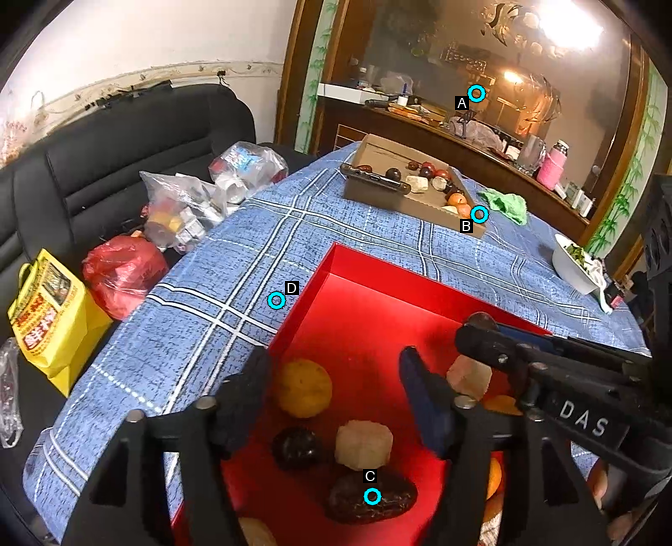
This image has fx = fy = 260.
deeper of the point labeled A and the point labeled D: the point labeled A
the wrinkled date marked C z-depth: 3.5 in
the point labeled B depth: 13.4 in
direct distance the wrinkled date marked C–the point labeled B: 15.0 in
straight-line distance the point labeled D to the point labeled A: 44.5 in
